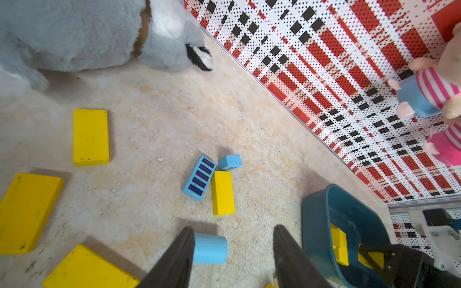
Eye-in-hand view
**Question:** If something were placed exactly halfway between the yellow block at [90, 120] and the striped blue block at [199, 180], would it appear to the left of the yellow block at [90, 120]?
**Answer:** No

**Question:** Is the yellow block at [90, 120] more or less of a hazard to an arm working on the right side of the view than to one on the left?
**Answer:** Less

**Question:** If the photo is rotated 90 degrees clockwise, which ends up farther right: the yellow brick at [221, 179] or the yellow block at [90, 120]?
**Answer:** The yellow block

